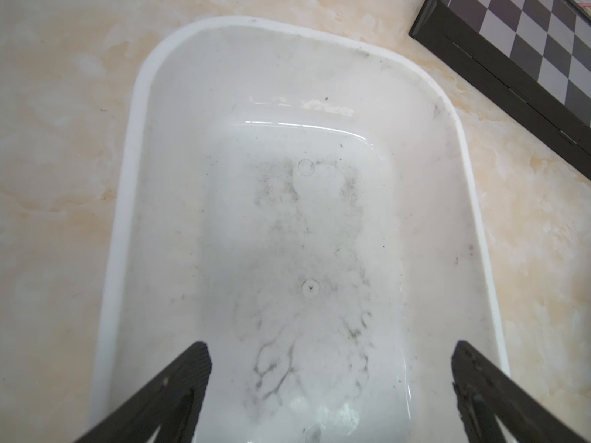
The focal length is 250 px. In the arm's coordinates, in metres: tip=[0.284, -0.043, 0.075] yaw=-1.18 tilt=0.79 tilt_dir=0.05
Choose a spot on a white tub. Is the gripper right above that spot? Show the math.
White tub: pixel (134, 114)
Going straight down, the gripper lands at: (300, 330)
Offset right in the image: about -0.079 m
Offset up in the image: about 0.082 m
Image right, in the arm's axes = (cos(yaw), sin(yaw)) = (cos(-1.18), sin(-1.18)) = (0.381, -0.925)
Image up, in the arm's axes = (-sin(yaw), cos(yaw)) = (0.925, 0.381)
Move = offset right * image right + offset up * image up = -0.079 * (0.381, -0.925) + 0.082 * (0.925, 0.381) = (0.046, 0.104) m
Goal = tip + move = (0.284, -0.043) + (0.046, 0.104) = (0.330, 0.061) m
Distance to move = sqrt(0.046^2 + 0.104^2) = 0.114 m
Lined up (within 0.02 m)? 0.114 >= 0.02, so no
